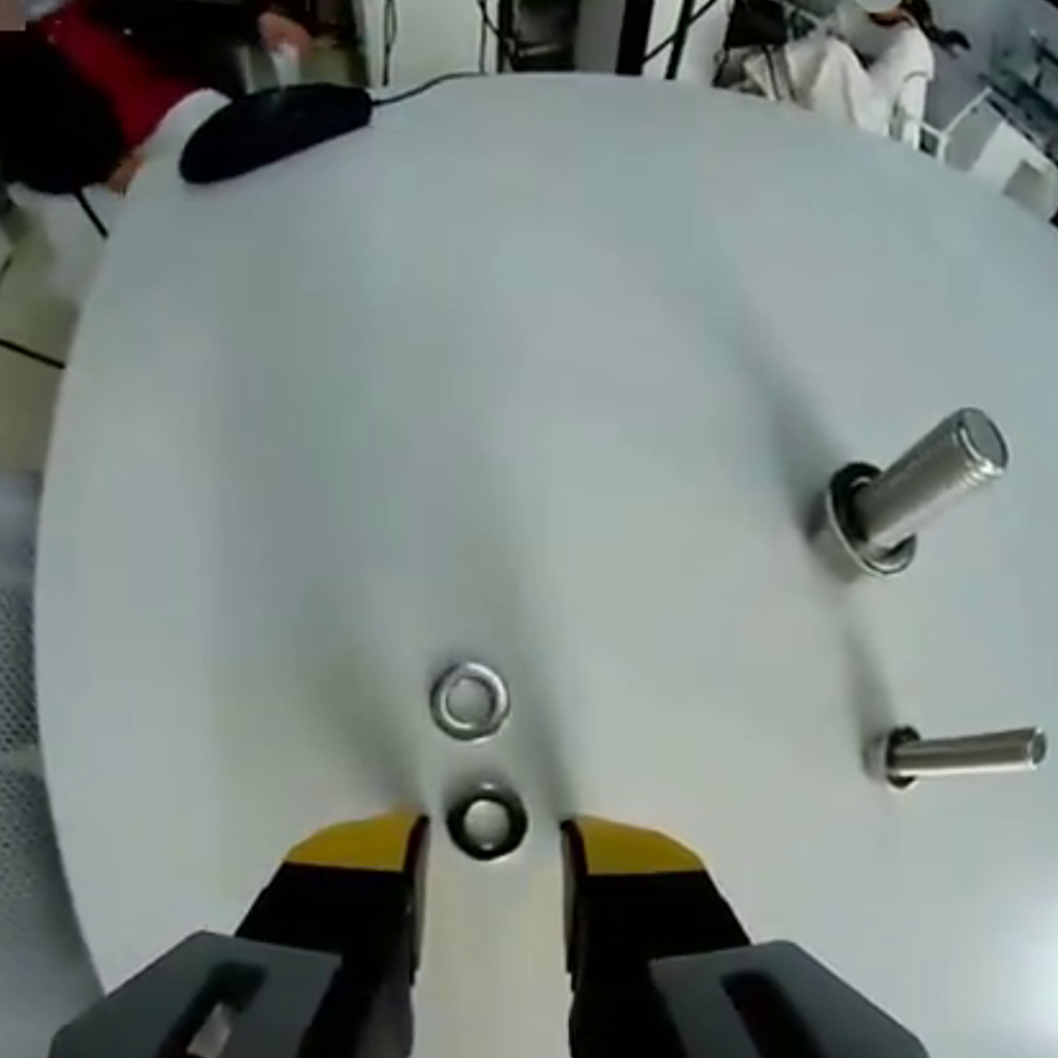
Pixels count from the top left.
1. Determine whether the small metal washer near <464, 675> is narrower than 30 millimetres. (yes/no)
yes
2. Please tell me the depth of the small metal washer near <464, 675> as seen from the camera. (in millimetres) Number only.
131
